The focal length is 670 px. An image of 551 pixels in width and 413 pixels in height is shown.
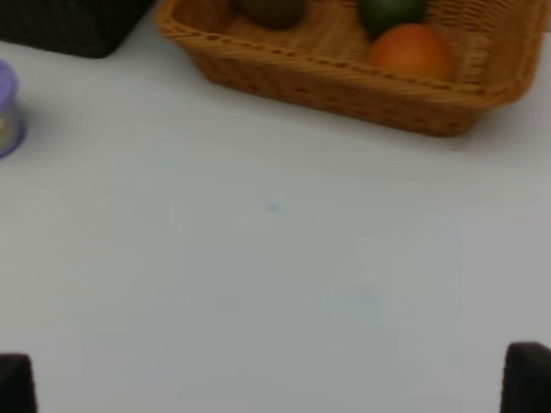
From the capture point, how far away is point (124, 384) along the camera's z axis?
0.398 metres

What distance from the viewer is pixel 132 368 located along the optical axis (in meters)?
0.405

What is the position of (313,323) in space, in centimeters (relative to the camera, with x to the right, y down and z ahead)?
(2.4, 7.5, 42.7)

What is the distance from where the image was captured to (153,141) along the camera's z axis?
0.539 m

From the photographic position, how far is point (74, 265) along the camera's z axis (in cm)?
45.6

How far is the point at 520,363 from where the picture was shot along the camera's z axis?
0.107 metres

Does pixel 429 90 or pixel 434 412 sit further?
pixel 429 90

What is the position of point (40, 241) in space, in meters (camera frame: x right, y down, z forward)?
(-0.167, 0.025, 0.470)

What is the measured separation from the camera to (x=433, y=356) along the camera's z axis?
41.2 centimetres

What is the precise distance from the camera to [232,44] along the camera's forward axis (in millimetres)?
504

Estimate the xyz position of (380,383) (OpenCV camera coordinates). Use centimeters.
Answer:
(6.2, 10.5, 40.0)

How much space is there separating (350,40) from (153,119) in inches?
7.51

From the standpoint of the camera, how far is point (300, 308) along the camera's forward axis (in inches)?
17.11

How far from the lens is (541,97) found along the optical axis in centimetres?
57.4

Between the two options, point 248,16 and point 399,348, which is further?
point 248,16

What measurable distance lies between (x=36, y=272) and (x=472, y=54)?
402mm

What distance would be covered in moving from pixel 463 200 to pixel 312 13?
246 mm

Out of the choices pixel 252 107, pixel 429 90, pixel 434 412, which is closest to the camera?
pixel 434 412

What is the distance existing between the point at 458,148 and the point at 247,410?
0.271 meters

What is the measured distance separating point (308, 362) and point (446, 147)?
0.221 metres

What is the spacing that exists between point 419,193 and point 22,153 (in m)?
0.311

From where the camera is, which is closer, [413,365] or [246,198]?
[413,365]

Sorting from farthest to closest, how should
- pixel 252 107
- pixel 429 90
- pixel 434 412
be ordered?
pixel 252 107, pixel 429 90, pixel 434 412
